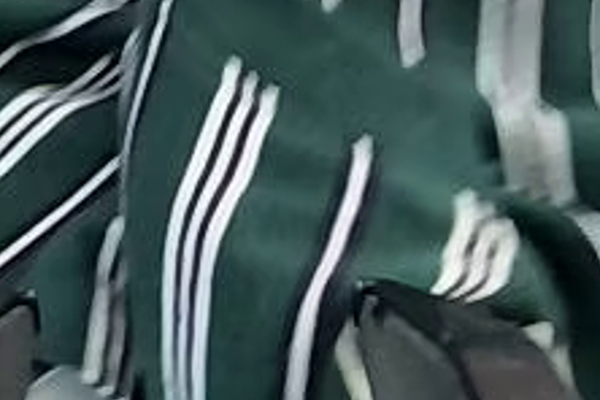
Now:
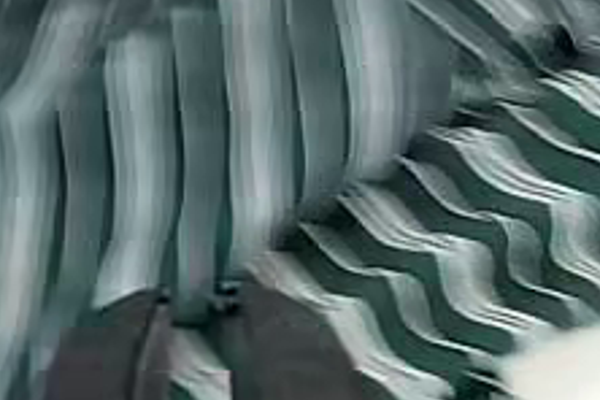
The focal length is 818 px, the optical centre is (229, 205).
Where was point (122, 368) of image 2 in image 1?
on the gripper
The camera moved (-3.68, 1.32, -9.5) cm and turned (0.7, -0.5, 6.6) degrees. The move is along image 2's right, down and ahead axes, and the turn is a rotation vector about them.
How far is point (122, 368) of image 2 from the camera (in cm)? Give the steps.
Match in image 1: it moves with the camera, so can't triangulate
Depth by eye ~ 7.4 cm
